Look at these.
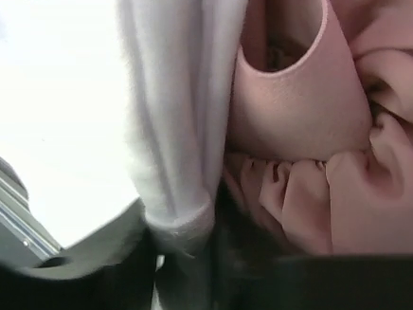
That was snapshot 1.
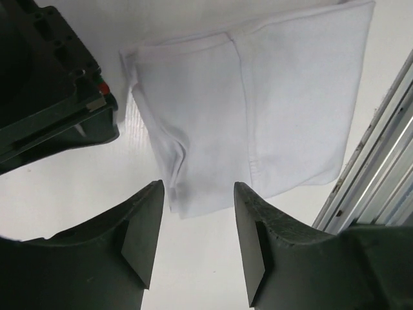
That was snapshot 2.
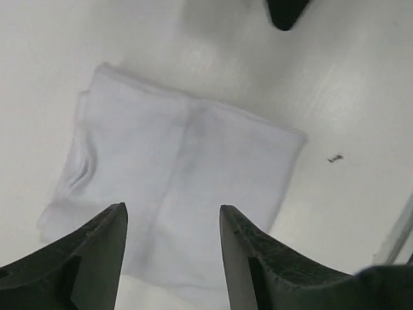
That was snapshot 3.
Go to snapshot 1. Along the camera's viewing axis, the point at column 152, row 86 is nine centimetres out.
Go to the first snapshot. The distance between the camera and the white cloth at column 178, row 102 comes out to nine centimetres.
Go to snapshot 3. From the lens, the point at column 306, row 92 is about twenty-eight centimetres away.
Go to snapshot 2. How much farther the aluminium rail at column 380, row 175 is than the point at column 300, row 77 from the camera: eight centimetres.
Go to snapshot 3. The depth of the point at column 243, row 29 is twenty-eight centimetres.
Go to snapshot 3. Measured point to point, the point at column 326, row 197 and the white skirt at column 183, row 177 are twelve centimetres apart.
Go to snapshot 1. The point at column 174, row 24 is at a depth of nine centimetres.
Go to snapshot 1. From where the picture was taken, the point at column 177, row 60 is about nine centimetres away.
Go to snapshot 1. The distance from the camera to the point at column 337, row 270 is three centimetres.
